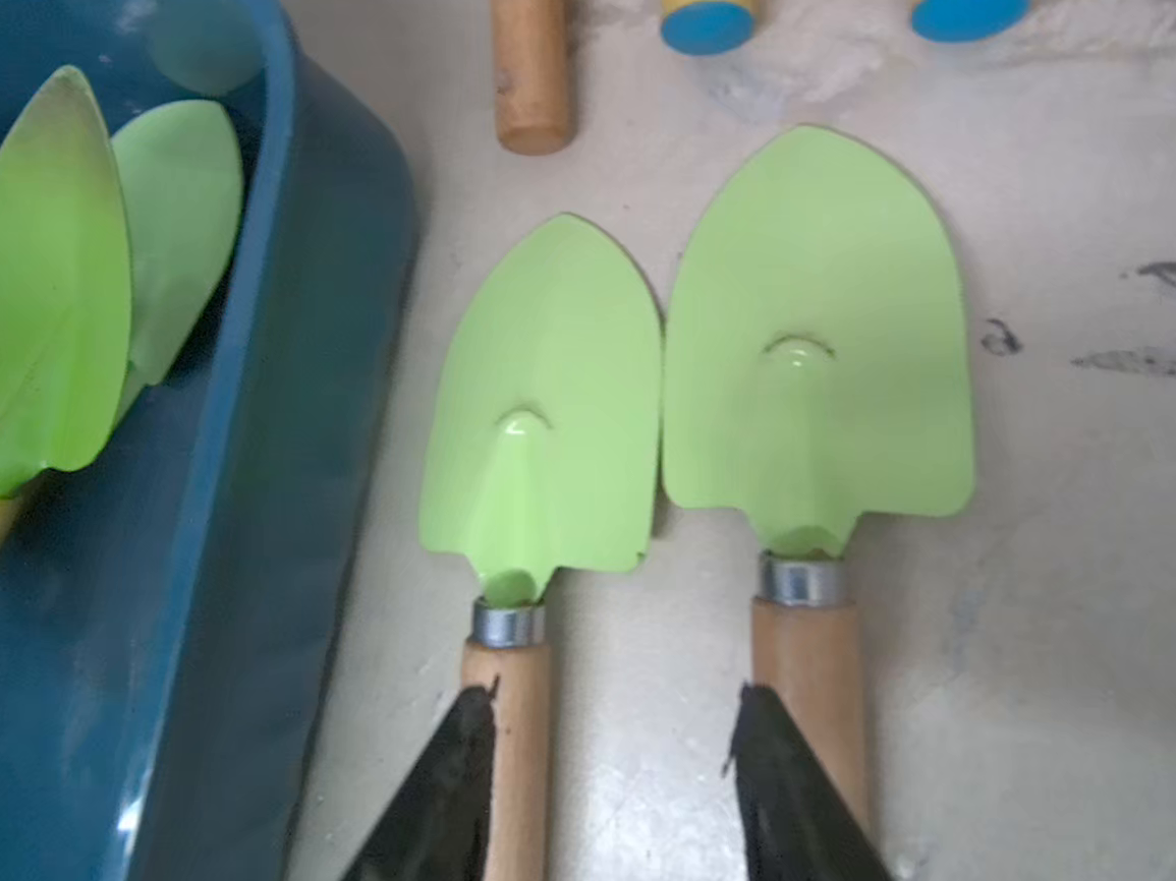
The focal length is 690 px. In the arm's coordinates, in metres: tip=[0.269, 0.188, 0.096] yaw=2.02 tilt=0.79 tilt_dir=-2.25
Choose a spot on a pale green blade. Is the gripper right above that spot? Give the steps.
Pale green blade: pixel (821, 394)
Spot straight below the gripper: (750, 649)
Error right in the image ≈ 0.021 m
Error up in the image ≈ 0.055 m
Image right, in the arm's axes = (cos(yaw), sin(yaw)) = (cos(2.02), sin(2.02)) = (-0.434, 0.901)
Image up, in the arm's axes = (-sin(yaw), cos(yaw)) = (-0.901, -0.434)
Move = error right × image right + error up × image up = 0.021 × (-0.434, 0.901) + 0.055 × (-0.901, -0.434) = (-0.059, -0.005) m
New position = tip + move = (0.269, 0.188) + (-0.059, -0.005) = (0.210, 0.183) m
Length of the move = √((-0.059)² + (-0.005)²) = 0.059 m
Lined up (within 0.02 m)? 0.059 ≥ 0.02, so no
